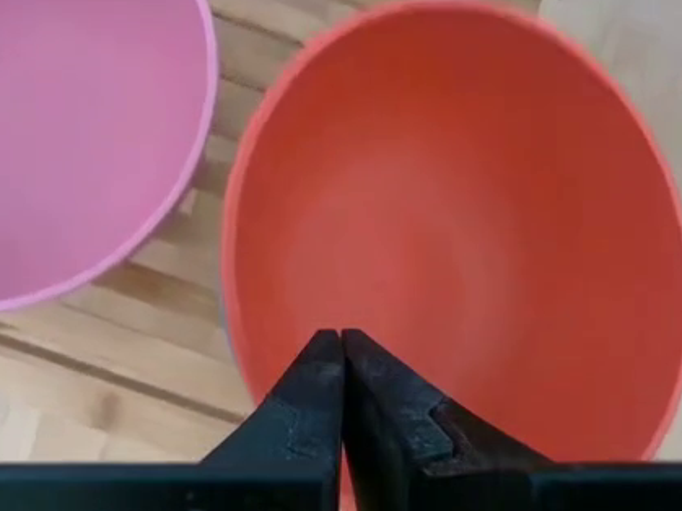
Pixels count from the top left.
The point at column 668, row 30 and the point at column 98, row 451: which of them is farther from the lens?
1) the point at column 668, row 30
2) the point at column 98, row 451
1) the point at column 668, row 30
The point at column 547, row 139 and the point at column 176, row 241: which of them is farther from the lens?
1) the point at column 176, row 241
2) the point at column 547, row 139
1) the point at column 176, row 241
The point at column 467, row 77 and the point at column 87, row 77: which of them is farther from the lens?
1) the point at column 87, row 77
2) the point at column 467, row 77
1) the point at column 87, row 77
Distance from camera to the point at column 518, row 225: does it exceed 36 centimeters?
1) No
2) Yes
1) No
how far apart the point at column 467, row 77 and the point at column 98, row 451
1) 35.0 centimeters
2) 21.6 centimeters
1) 35.0 centimeters
So how far is the point at column 668, row 30 from the point at column 518, row 225?
1) 5.4 centimeters
2) 10.4 centimeters
3) 20.0 centimeters
4) 38.7 centimeters
4) 38.7 centimeters
